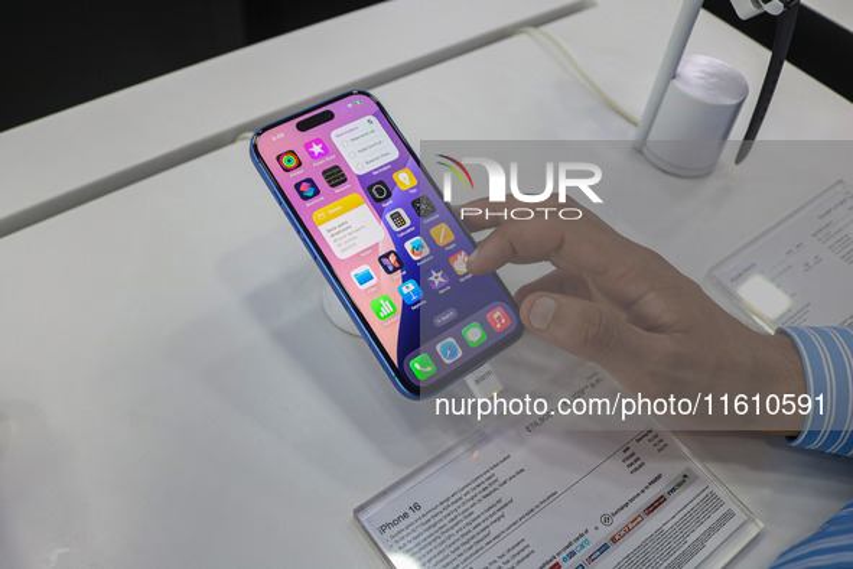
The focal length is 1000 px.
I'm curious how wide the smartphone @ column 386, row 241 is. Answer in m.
roughly 0.061 m
